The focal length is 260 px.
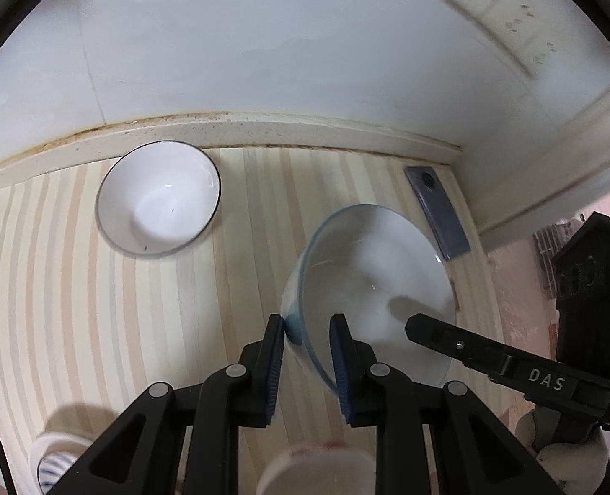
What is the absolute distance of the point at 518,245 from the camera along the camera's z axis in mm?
389

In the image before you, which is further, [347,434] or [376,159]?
[376,159]

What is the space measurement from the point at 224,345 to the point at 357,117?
319mm

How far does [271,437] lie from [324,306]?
0.537 ft

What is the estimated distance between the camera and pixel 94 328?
0.595 ft

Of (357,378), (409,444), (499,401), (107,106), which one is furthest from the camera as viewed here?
(499,401)

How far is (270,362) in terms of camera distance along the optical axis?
0.274 feet

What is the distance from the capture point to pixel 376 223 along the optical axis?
0.517ft

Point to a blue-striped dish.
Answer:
(56,459)

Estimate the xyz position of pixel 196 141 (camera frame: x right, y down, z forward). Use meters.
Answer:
(-0.130, -0.128, 0.271)

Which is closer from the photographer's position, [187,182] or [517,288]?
[187,182]

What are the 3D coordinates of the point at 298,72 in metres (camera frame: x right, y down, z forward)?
(-0.007, -0.183, 0.223)

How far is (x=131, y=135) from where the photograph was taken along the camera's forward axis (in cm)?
22.4

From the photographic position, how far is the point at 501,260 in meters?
0.428

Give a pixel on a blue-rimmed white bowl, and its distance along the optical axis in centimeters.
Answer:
(370, 279), 17.4 centimeters

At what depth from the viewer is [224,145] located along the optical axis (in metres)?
0.292

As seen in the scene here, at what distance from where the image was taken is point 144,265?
0.220 meters

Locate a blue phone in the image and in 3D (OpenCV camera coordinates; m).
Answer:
(437, 212), at (0.209, -0.056, 0.364)

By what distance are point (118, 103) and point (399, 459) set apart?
0.332m
